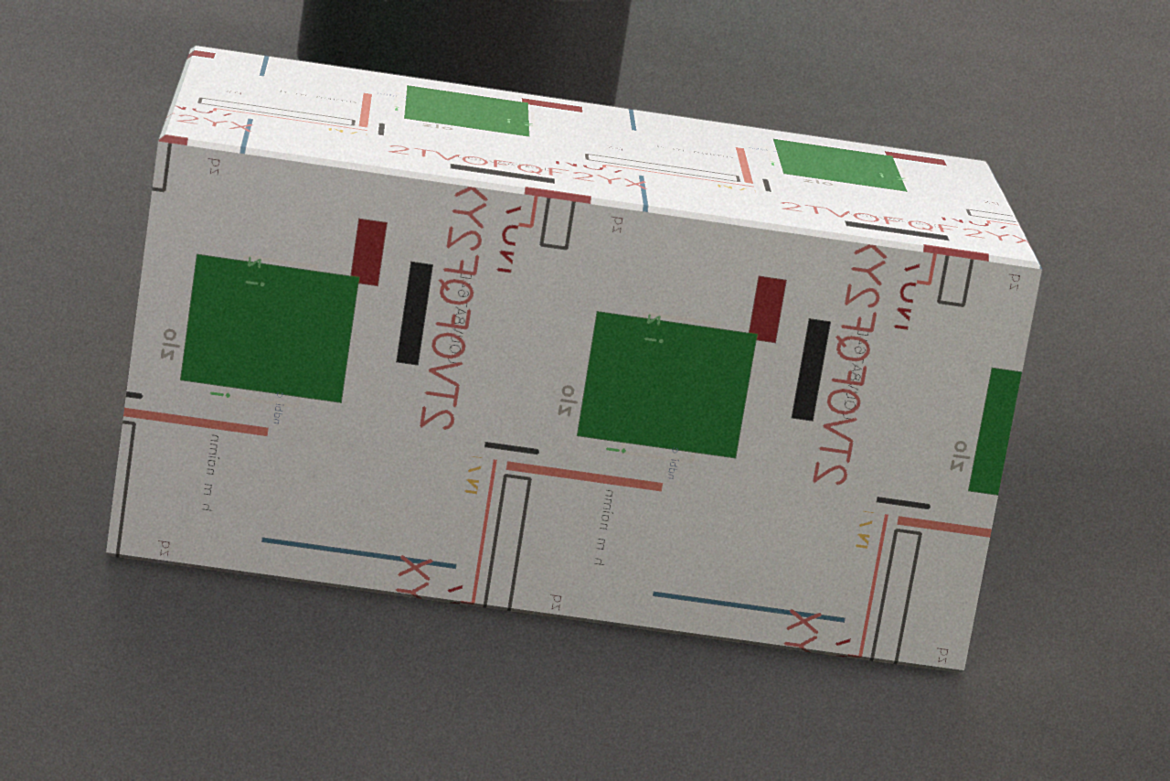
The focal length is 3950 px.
I want to know how far the box at 571,360 is from the spot at pixel 954,638. A rough figure will do.
=> 71mm
Judging from the image, how far is the spot at pixel 916,133 from the spot at pixel 562,401? A rough figure will do.
=> 388mm
Give me the depth of the box at 571,360. A rough figure will do.
=> 569mm
Find the depth of the spot at pixel 244,155. A rough figure will do.
=> 559mm
